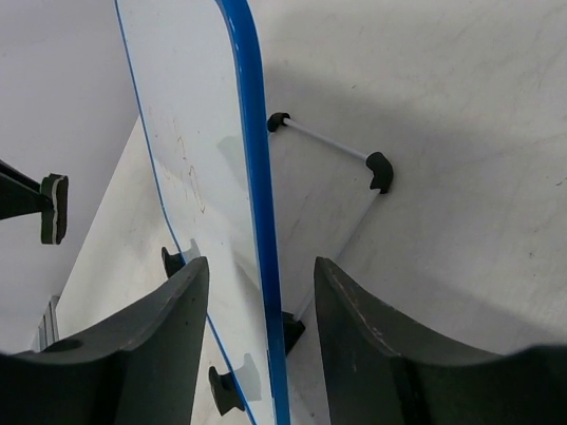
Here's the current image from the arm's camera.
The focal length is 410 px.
What distance separates point <476, 132> from the camera? Tell me briefly.
Its depth is about 0.207 m.

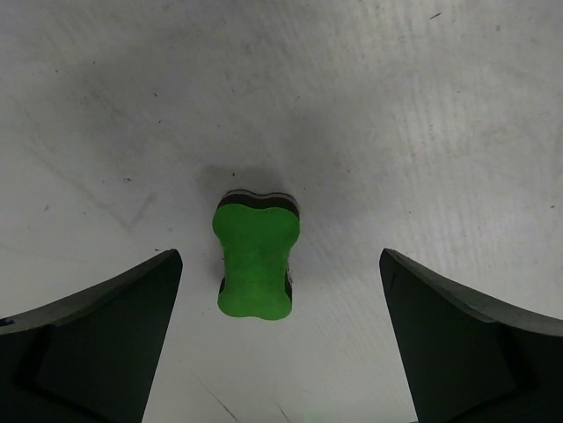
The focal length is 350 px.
What distance separates point <464, 307> from the camera? Tell me briefly.
Its depth is about 0.085 m.

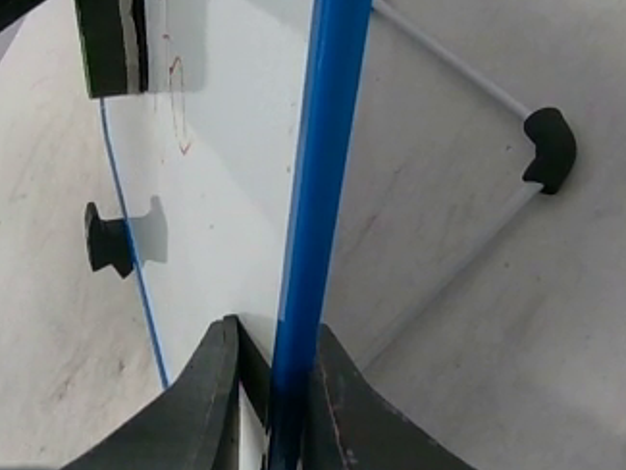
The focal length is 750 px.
What distance separates point <303, 155> from the camera? Tell me briefly.
Its depth is about 0.099 m.

